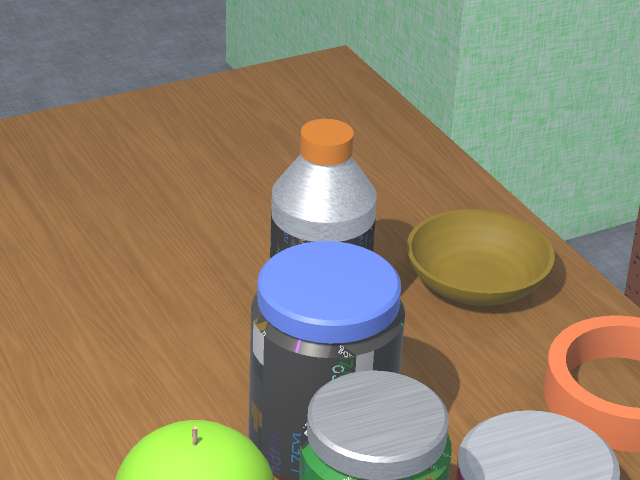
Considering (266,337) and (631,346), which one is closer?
(266,337)

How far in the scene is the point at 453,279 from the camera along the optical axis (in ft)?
3.532

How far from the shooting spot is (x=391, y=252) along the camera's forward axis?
1106 millimetres

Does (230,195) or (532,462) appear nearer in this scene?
(532,462)

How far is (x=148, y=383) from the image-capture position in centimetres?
98.6

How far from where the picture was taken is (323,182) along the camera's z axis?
961 millimetres

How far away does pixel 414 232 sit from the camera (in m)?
1.081

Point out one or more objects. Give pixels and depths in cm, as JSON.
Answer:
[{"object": "jar", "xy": [316, 336], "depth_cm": 85.9}]

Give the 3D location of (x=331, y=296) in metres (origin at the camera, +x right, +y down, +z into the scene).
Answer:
(0.006, 0.029, 0.872)

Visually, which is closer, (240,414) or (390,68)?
(240,414)

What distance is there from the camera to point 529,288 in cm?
103.9

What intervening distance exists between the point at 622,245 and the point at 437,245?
5.358ft

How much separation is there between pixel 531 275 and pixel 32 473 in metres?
0.344

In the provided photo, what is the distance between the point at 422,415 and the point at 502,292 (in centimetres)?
22.5

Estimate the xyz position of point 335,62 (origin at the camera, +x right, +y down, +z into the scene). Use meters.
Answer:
(0.012, -0.138, 1.318)

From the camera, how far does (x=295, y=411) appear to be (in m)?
0.885

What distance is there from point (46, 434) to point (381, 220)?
0.977 feet

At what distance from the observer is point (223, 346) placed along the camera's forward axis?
1.017m
